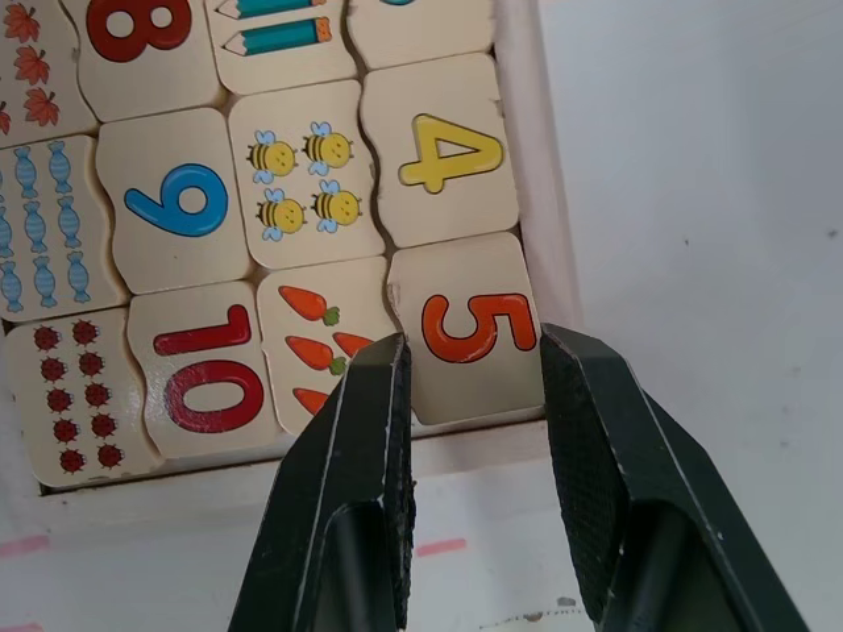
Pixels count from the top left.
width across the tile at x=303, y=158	0.028 metres
